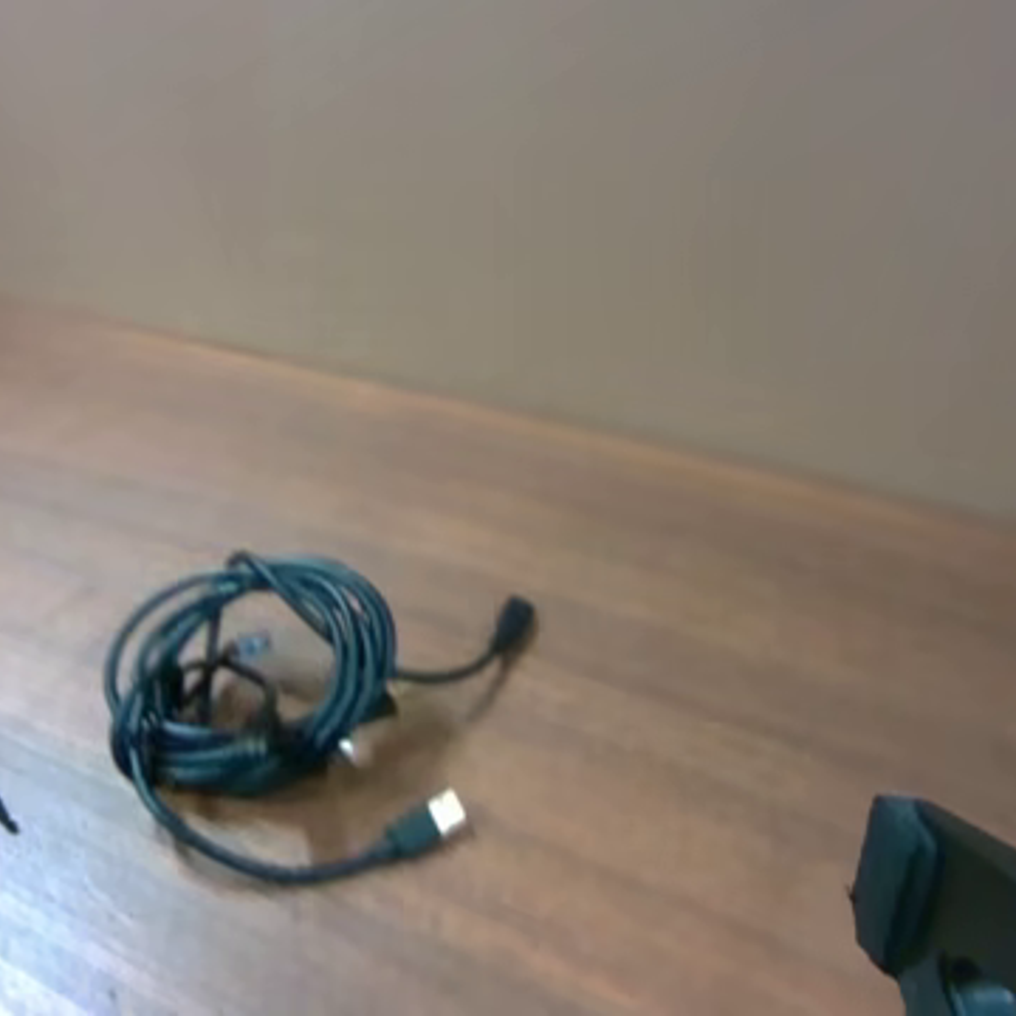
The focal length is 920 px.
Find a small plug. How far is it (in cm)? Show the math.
Pixel: (433, 819)
Edge pixels: (393, 848), (461, 803)
Size in pixels = √((461 − 393)² + (848 − 803)²) = 82 px
Physical size ≈ 3.3 cm
Depth = focal length × physical size ÷ size in pixels = 920 × 3.3 ÷ 82 = 37.0 cm
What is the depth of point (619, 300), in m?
0.596
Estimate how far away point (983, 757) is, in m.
0.406
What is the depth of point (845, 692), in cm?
43.9
